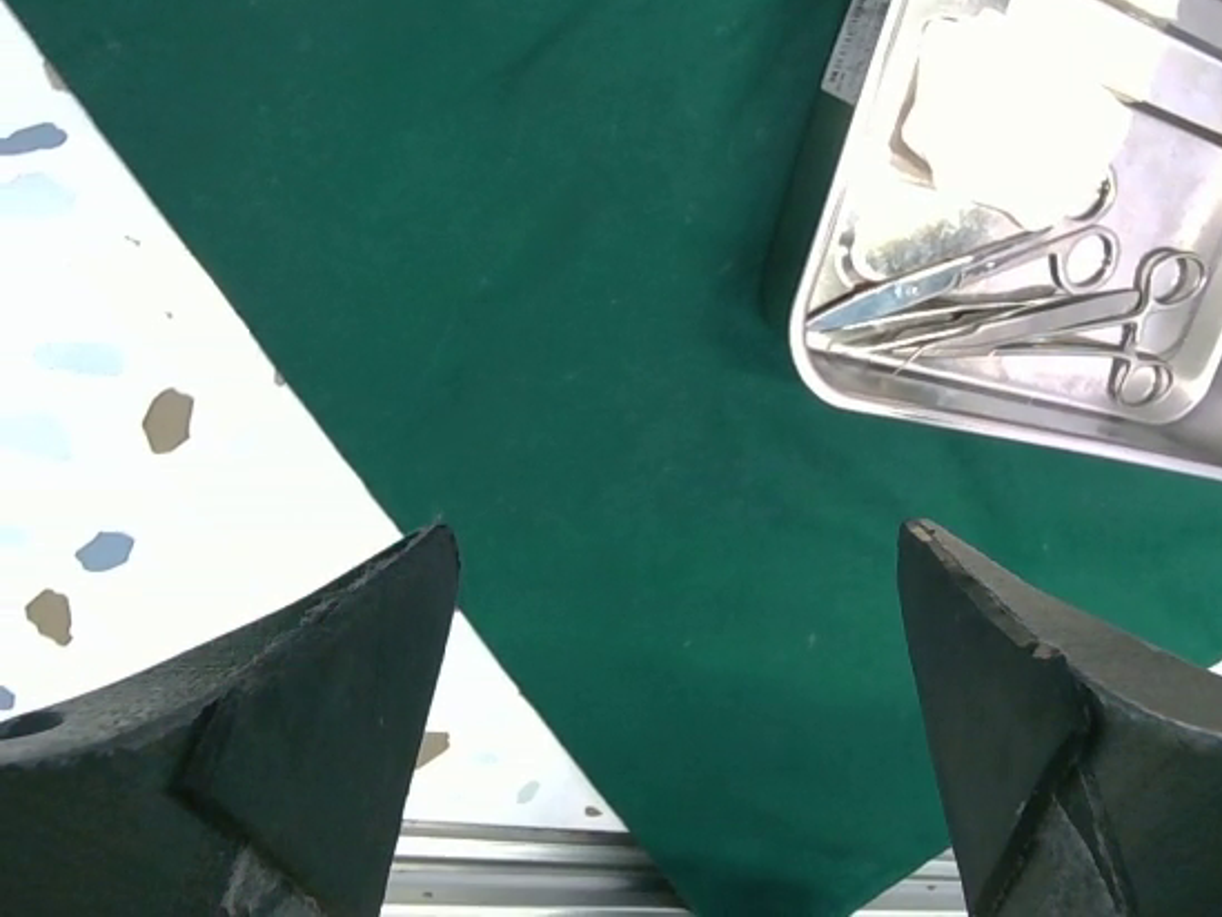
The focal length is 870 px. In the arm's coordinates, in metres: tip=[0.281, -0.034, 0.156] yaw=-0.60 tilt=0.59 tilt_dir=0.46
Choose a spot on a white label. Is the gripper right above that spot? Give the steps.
White label: pixel (842, 81)
Going straight down, the gripper lands at: (556, 326)
Offset right in the picture ≈ 0.087 m
Offset up in the picture ≈ 0.074 m
Picture right, in the arm's axes = (cos(yaw), sin(yaw)) = (cos(-0.60), sin(-0.60)) = (0.825, -0.565)
Picture up, in the arm's axes = (-sin(yaw), cos(yaw)) = (0.565, 0.825)
Move = offset right × picture right + offset up × picture up = 0.087 × (0.825, -0.565) + 0.074 × (0.565, 0.825) = (0.114, 0.012) m
Target = tip + move = (0.281, -0.034) + (0.114, 0.012) = (0.395, -0.022) m
Length of the move = √(0.114² + 0.012²) = 0.115 m
Lined up (within 0.02 m)? 0.115 ≥ 0.02, so no
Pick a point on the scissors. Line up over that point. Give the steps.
Scissors: pixel (873, 303)
Going straight down, the gripper lands at: (556, 326)
Offset right in the picture ≈ 0.112 m
Offset up in the picture ≈ 0.000 m
Picture right, in the arm's axes = (cos(yaw), sin(yaw)) = (cos(-0.60), sin(-0.60)) = (0.825, -0.565)
Picture up, in the arm's axes = (-sin(yaw), cos(yaw)) = (0.565, 0.825)
Move = offset right × picture right + offset up × picture up = 0.112 × (0.825, -0.565) + 0.000 × (0.565, 0.825) = (0.092, -0.063) m
Target = tip + move = (0.281, -0.034) + (0.092, -0.063) = (0.373, -0.097) m
Length of the move = √(0.092² + (-0.063)²) = 0.112 m
Lined up already (within 0.02 m)? 0.112 ≥ 0.02, so no
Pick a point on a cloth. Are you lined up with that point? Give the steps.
Cloth: pixel (461, 105)
Going straight down, the gripper lands at: (556, 326)
Offset right in the picture ≈ -0.024 m
Offset up in the picture ≈ 0.066 m
Picture right, in the arm's axes = (cos(yaw), sin(yaw)) = (cos(-0.60), sin(-0.60)) = (0.825, -0.565)
Picture up, in the arm's axes = (-sin(yaw), cos(yaw)) = (0.565, 0.825)
Move = offset right × picture right + offset up × picture up = -0.024 × (0.825, -0.565) + 0.066 × (0.565, 0.825) = (0.017, 0.068) m
Target = tip + move = (0.281, -0.034) + (0.017, 0.068) = (0.298, 0.034) m
Length of the move = √(0.017² + 0.068²) = 0.070 m
Lined up (within 0.02 m)? 0.070 ≥ 0.02, so no
